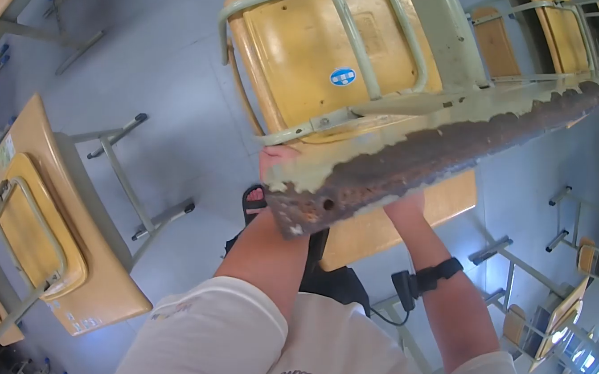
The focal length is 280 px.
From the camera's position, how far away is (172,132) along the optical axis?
1149mm

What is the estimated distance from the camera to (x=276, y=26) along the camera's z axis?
0.422 metres

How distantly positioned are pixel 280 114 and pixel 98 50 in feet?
4.064

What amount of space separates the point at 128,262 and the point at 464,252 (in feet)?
6.452

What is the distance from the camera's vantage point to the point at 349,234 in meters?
0.541

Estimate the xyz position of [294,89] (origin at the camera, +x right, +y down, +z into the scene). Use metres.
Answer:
(-0.009, -0.168, 0.451)

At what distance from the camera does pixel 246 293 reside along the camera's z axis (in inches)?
8.18

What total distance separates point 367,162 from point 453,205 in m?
0.576

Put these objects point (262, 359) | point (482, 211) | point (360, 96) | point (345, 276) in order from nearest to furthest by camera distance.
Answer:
1. point (262, 359)
2. point (360, 96)
3. point (345, 276)
4. point (482, 211)

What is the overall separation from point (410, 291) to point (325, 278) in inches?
9.86

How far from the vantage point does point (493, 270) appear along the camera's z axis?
184.1 centimetres

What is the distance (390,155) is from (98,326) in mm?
833

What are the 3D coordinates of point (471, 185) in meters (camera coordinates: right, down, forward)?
(0.398, -0.008, 0.546)

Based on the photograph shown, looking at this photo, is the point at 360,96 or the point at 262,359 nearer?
the point at 262,359

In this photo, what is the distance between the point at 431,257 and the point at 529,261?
2.428 meters

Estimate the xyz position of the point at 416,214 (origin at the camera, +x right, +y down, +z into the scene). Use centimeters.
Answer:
(19.4, 4.5, 42.7)

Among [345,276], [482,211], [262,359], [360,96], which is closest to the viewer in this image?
[262,359]

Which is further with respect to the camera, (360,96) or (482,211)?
(482,211)

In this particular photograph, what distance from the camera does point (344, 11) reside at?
34.9cm

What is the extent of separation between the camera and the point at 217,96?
115.9 centimetres

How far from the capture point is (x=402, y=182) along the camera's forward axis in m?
0.078

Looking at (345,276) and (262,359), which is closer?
(262,359)

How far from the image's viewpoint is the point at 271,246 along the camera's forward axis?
26.3 cm
